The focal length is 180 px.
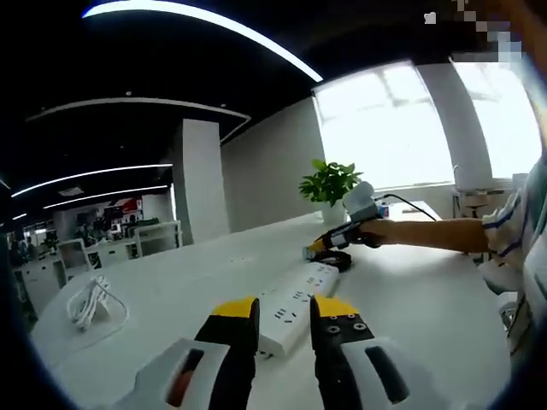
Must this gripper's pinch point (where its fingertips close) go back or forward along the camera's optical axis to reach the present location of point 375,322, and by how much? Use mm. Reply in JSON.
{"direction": "forward", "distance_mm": 44}

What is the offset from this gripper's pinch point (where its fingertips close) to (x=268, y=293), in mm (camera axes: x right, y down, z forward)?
(-16, 59, 114)

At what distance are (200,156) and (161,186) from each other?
2846mm

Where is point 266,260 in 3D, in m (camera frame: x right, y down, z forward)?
(-0.044, 0.125, 0.498)

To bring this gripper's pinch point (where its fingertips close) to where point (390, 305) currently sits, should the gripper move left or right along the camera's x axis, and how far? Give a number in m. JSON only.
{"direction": "right", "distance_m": 0.149}

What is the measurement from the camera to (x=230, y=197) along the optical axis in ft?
12.632

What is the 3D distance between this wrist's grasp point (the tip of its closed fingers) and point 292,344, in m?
0.088

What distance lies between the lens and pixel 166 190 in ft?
14.666

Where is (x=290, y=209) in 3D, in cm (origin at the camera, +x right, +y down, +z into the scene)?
(13.7, -10.1, 296.4)

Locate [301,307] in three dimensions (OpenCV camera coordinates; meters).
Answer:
(0.024, 0.112, 0.199)

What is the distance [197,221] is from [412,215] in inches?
109.53

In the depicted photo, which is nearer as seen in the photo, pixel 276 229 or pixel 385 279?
pixel 385 279

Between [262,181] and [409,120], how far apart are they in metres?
2.604

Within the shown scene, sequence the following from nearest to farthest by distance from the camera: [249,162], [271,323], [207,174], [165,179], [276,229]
[271,323] < [276,229] < [207,174] < [249,162] < [165,179]

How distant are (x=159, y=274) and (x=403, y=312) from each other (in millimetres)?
592

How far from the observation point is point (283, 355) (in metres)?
0.144

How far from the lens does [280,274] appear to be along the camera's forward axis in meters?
0.377

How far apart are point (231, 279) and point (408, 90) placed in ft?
9.019

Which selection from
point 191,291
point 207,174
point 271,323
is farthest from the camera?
point 207,174

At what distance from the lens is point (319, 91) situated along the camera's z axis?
2.314 meters

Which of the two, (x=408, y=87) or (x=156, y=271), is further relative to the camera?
(x=408, y=87)

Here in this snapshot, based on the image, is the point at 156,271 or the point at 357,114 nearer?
the point at 156,271

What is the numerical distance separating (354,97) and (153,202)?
17.379 feet

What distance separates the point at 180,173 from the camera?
8.363 feet

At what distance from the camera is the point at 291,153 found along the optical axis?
2.767 m

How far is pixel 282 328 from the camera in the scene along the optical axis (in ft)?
0.534

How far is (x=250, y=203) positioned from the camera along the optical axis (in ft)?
11.475
